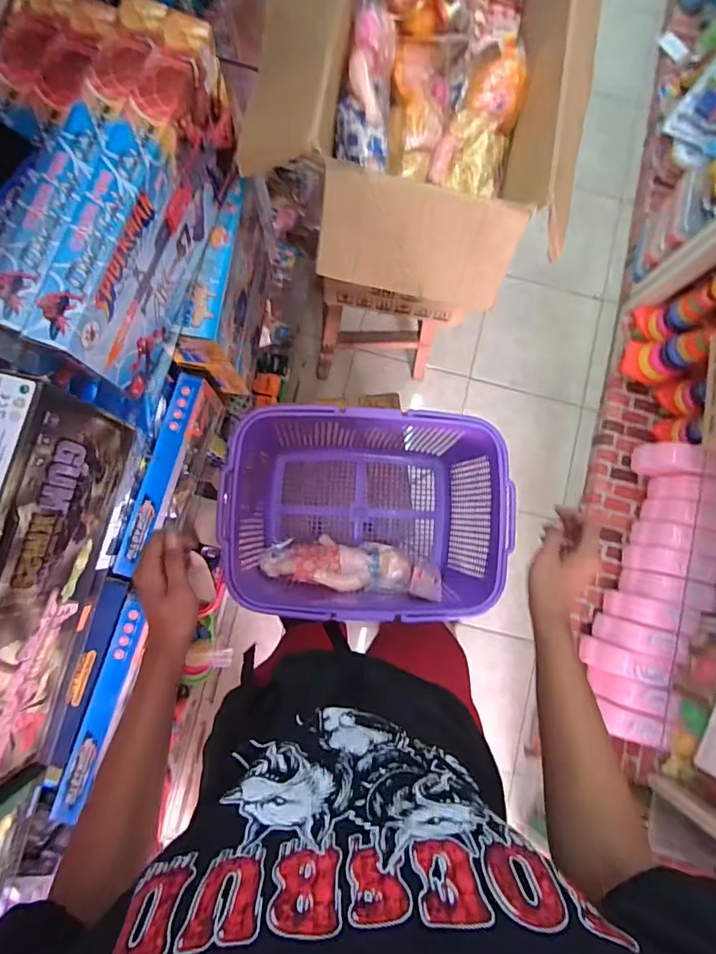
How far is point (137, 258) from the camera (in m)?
0.58
